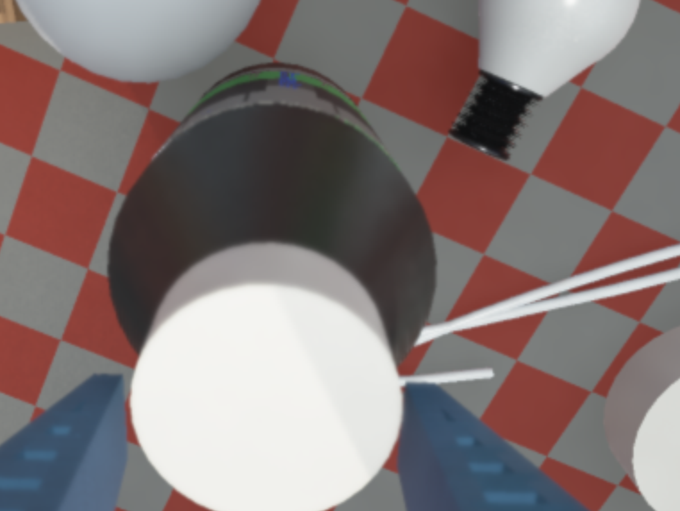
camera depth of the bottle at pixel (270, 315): 73 mm
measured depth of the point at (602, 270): 208 mm
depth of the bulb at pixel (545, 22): 153 mm
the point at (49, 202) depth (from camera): 190 mm
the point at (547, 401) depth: 225 mm
